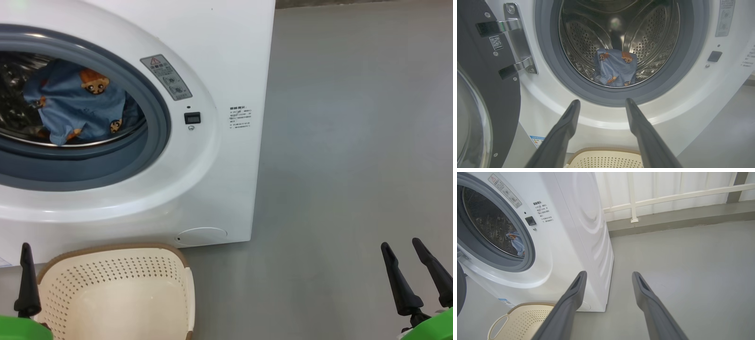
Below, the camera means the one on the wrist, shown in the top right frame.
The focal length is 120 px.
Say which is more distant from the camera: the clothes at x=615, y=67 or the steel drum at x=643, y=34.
That would be the steel drum.
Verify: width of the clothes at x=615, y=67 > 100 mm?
Yes.
